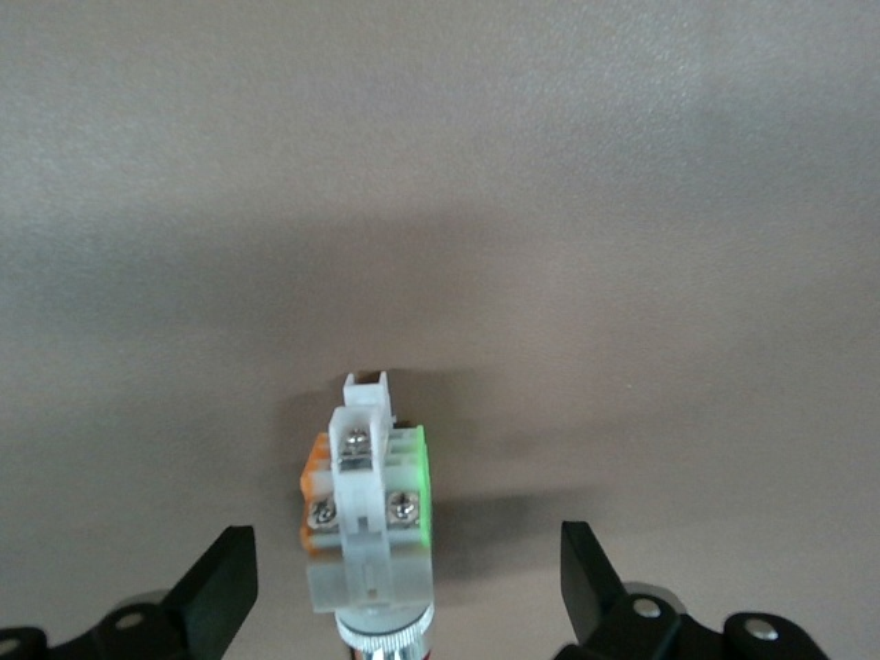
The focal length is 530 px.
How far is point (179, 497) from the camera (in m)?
0.156
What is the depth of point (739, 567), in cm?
17.2
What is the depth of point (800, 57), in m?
0.127
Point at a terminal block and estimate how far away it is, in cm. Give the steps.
Pixel: (365, 532)
Edge pixels: (303, 519), (429, 515)
Apparent size = √((429 - 303)² + (519 - 515)²) = 126 px
Physical size ≈ 2.9 cm
Depth = focal length · physical size / apparent size = 530 · 2.9 / 126 = 12.2 cm
